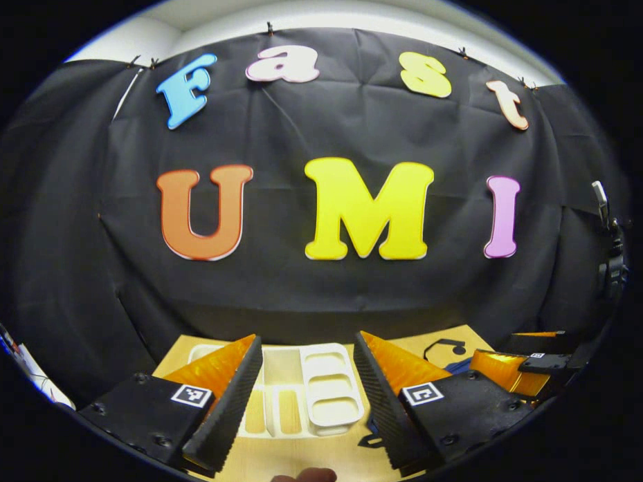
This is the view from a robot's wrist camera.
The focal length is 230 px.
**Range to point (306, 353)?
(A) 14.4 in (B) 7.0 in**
A

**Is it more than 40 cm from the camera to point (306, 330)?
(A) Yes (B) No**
A

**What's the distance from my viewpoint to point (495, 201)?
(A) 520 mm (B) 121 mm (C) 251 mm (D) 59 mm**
A

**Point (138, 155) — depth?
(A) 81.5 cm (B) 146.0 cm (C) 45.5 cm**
C

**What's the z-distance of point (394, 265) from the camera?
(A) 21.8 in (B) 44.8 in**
A

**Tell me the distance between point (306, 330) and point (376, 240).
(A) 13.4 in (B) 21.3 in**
A

